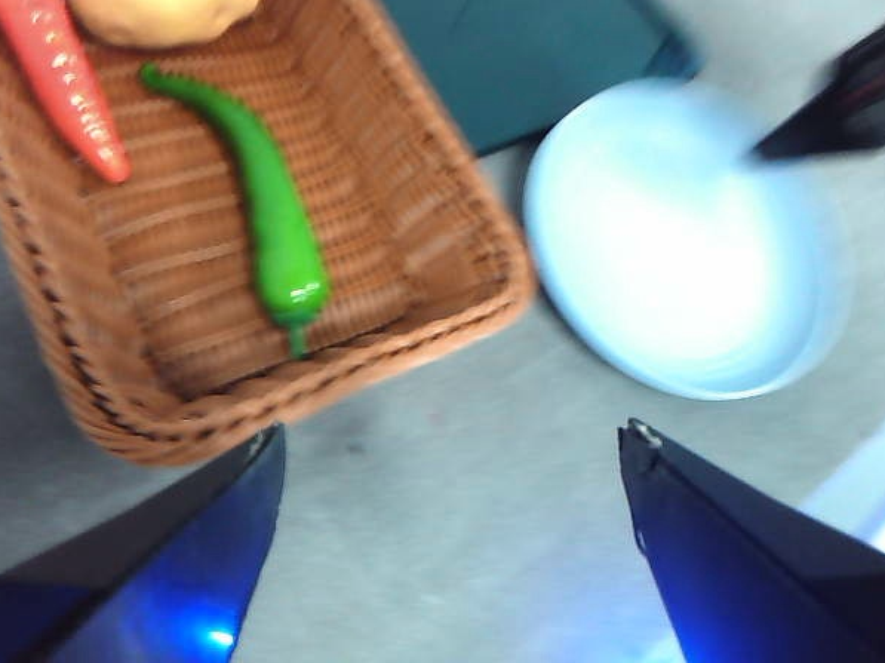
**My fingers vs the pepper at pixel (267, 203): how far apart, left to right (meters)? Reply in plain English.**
With respect to the gripper tips, the lateral displacement of the pepper at pixel (267, 203) is 0.087m to the left.

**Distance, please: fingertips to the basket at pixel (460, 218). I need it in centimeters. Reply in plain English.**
The basket at pixel (460, 218) sits 20.6cm from the gripper's fingertips.

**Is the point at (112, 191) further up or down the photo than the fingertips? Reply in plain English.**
In the photo, the point at (112, 191) appears further up.

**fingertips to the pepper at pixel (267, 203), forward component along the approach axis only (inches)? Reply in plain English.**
The fingertips would draw level with the pepper at pixel (267, 203) after a forward move of 7.6in.

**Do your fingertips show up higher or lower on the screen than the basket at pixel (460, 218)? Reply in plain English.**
In the picture, the fingertips appear lower than the basket at pixel (460, 218).

